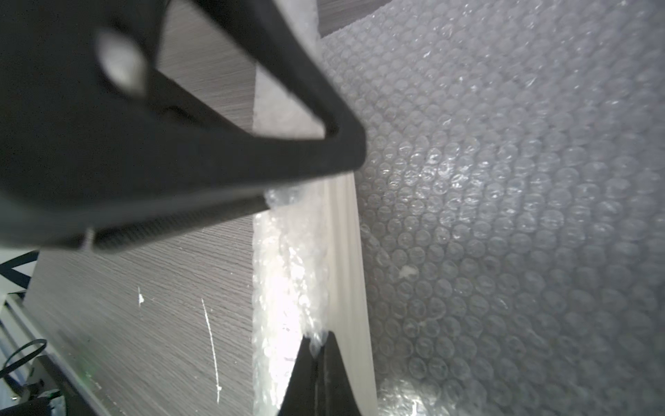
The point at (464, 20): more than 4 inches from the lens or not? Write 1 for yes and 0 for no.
1
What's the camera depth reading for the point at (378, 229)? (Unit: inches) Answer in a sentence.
Measured from the camera, the point at (378, 229) is 6.0 inches away.
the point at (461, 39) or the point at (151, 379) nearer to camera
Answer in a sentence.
In the comparison between the point at (461, 39) and the point at (151, 379), the closer to the camera is the point at (461, 39).
